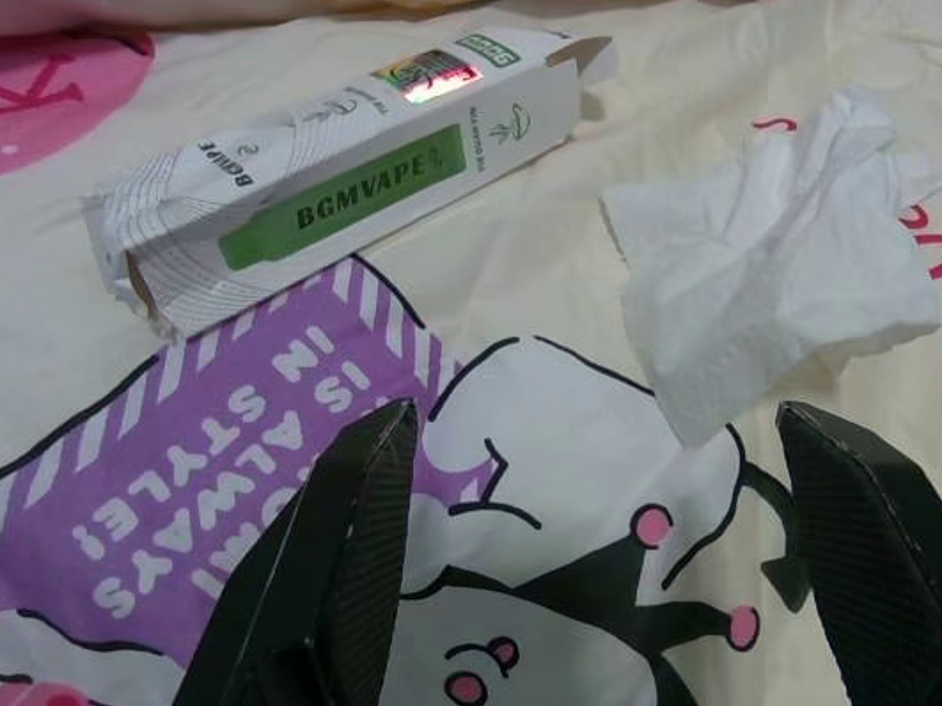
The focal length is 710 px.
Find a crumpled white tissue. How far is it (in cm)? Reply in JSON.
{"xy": [772, 258], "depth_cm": 18.5}
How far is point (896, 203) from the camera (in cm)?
18.7
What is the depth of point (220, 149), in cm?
18.4
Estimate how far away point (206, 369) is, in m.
0.180
